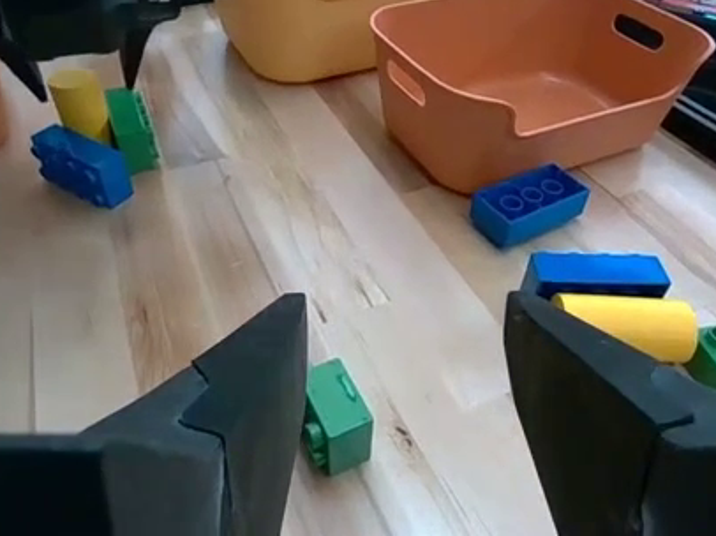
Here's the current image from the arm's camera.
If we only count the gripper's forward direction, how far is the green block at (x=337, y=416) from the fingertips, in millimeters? 83 mm
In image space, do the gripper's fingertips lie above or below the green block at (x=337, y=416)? above
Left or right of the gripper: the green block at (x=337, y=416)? left
